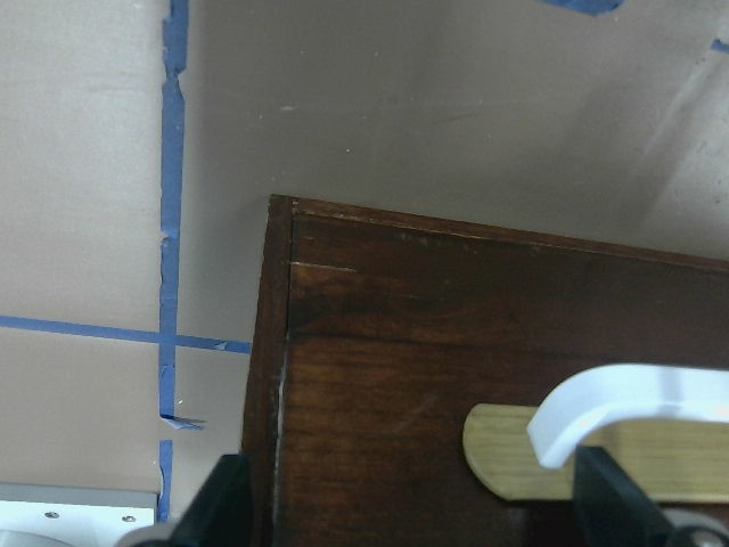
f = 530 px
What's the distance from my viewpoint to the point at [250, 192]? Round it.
Looks like 27cm.
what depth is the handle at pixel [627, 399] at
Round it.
The depth is 17cm.
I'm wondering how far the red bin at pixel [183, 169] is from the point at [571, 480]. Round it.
I can't spot any red bin.
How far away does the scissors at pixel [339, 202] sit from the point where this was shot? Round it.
I can't see the scissors here.
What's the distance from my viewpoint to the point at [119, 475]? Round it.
Estimated at 38cm.
